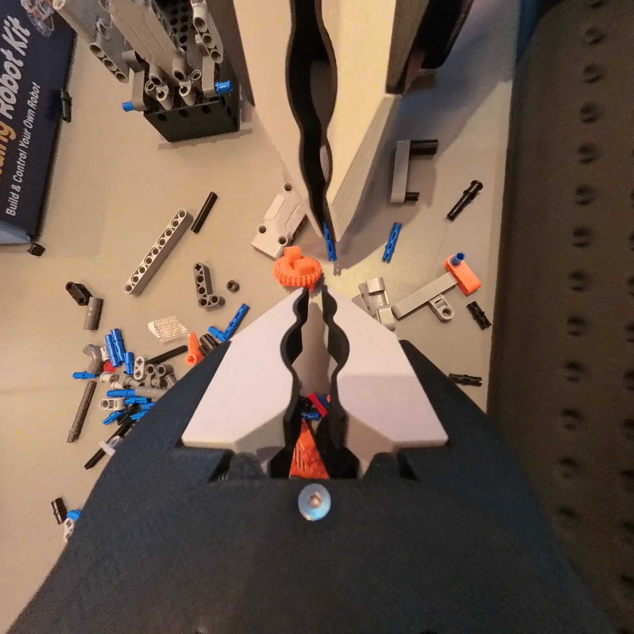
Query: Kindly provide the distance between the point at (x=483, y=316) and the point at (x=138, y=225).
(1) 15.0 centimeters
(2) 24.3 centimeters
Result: 2
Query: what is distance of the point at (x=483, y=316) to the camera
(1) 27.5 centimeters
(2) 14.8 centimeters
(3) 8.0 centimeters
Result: 2
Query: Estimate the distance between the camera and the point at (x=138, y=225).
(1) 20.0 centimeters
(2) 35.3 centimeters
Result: 1
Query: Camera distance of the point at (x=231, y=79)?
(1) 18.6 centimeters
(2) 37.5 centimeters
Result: 1
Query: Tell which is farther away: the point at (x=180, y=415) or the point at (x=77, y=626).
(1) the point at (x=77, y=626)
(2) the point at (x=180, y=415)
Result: 2
